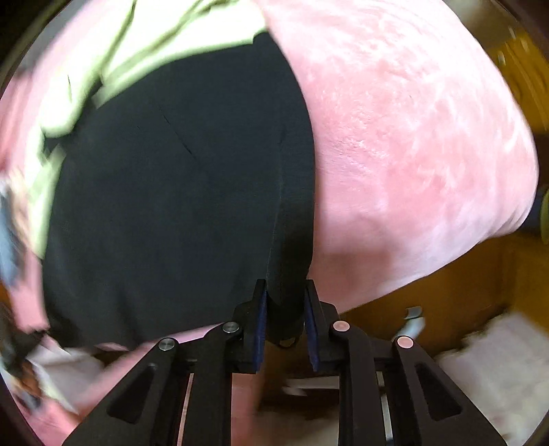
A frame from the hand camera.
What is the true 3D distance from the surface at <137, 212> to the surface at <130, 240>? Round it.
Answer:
3 centimeters
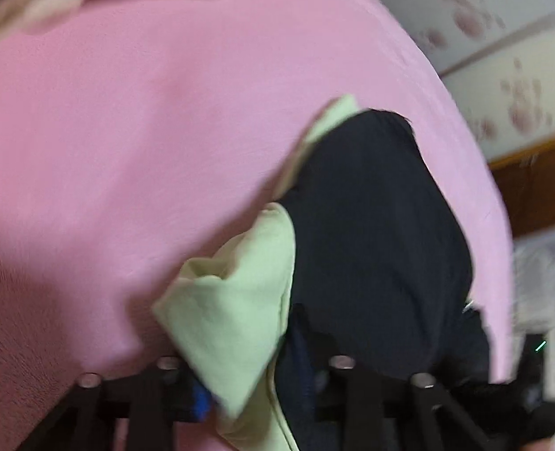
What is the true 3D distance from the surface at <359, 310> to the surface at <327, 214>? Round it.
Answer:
6 centimeters
